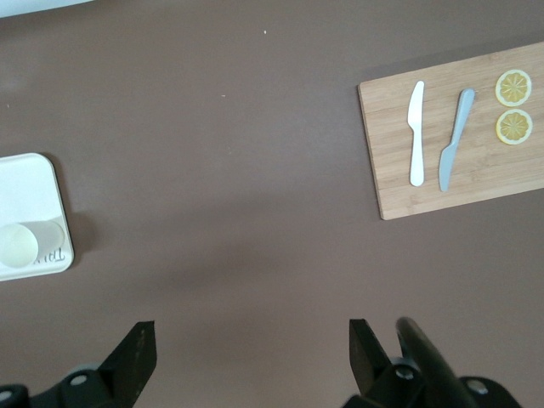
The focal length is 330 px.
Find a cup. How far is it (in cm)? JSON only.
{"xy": [25, 241], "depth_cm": 55.7}
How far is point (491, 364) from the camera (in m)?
0.615
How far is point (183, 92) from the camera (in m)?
0.567
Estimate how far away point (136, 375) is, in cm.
12.8
